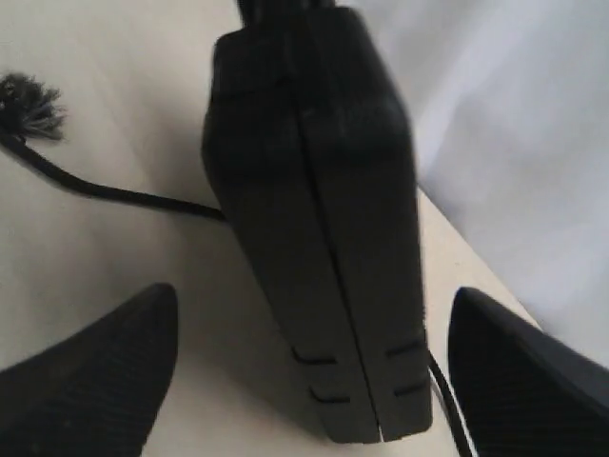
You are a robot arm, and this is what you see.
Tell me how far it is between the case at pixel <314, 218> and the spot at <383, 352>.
approximately 0.085 meters
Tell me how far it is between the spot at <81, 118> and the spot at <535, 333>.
approximately 0.319 meters
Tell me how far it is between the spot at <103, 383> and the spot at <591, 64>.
approximately 0.495 meters
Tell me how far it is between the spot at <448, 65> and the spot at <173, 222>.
approximately 0.370 meters
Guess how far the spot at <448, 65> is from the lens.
approximately 0.528 meters
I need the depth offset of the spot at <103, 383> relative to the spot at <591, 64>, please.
approximately -0.359 meters
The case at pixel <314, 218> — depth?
approximately 0.133 meters
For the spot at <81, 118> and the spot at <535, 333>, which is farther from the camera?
the spot at <81, 118>
